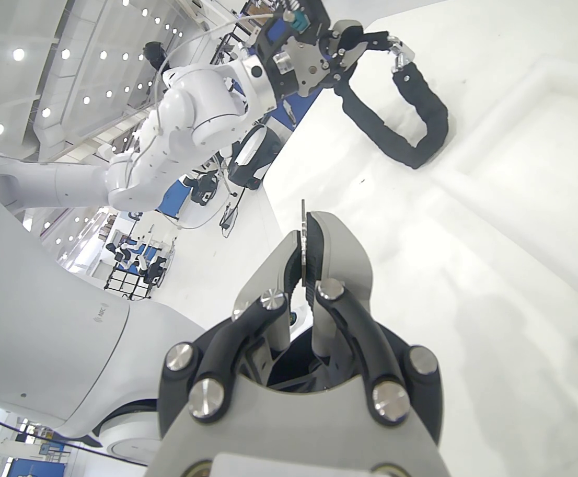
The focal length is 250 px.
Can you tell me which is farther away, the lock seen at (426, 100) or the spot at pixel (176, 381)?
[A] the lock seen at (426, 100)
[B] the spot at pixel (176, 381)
A
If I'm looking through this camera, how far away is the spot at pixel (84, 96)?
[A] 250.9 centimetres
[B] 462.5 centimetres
B
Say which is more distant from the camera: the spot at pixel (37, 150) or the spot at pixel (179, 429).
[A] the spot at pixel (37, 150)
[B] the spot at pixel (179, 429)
A
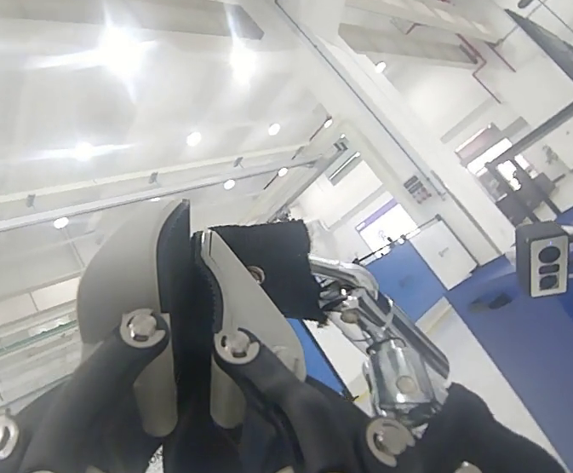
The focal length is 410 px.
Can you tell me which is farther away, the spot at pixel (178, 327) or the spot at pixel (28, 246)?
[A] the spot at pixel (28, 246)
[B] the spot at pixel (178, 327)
A
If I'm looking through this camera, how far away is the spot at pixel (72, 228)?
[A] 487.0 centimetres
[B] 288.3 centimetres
A
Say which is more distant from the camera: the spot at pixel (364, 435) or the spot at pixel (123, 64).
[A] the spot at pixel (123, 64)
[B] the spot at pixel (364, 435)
A
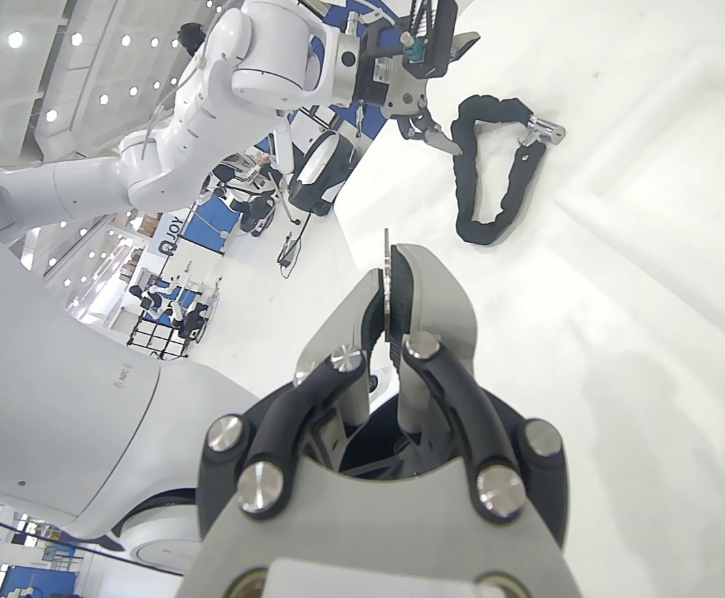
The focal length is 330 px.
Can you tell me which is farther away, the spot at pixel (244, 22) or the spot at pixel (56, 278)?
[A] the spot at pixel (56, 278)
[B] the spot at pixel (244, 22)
A
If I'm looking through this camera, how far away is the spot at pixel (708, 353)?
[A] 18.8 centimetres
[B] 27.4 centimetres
A
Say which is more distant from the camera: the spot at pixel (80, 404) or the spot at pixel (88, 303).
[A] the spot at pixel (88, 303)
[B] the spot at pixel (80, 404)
A
